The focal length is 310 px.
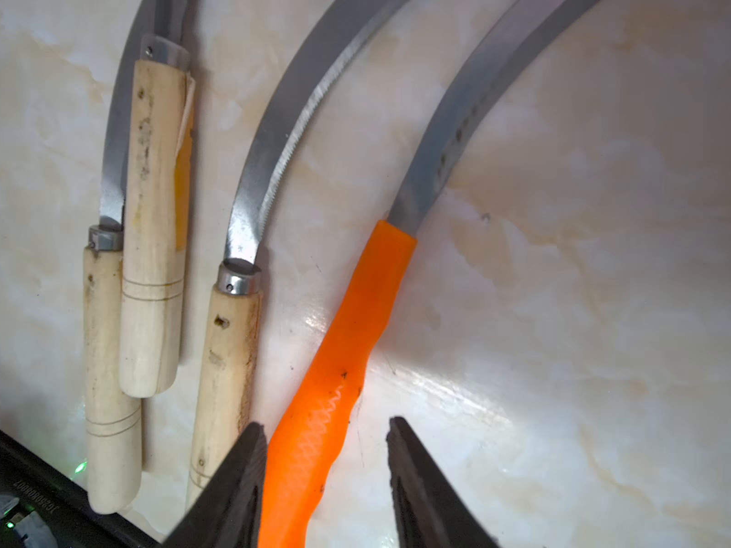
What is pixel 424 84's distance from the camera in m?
0.11

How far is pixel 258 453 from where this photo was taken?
0.280ft

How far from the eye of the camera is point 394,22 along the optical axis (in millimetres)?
106

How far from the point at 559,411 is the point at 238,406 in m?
0.12

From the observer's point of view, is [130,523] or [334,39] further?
[130,523]

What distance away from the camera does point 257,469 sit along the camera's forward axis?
0.280ft

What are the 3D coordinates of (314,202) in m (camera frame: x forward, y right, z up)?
(0.121, -0.021, 0.027)

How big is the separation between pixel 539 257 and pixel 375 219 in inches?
2.26

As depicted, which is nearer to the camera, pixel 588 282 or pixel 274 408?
pixel 588 282

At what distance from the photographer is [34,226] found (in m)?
0.14

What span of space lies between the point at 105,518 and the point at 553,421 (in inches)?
9.79

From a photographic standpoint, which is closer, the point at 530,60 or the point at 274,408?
the point at 530,60

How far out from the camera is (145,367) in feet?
0.40

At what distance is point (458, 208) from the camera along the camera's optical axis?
114 mm

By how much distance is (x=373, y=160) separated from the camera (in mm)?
115

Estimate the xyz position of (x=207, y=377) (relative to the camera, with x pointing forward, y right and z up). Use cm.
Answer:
(11.9, -6.5, -3.9)

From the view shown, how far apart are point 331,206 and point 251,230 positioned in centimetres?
3.3

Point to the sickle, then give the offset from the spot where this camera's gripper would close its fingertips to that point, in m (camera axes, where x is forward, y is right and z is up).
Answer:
(345, 361), offset (0.022, 0.003, 0.017)
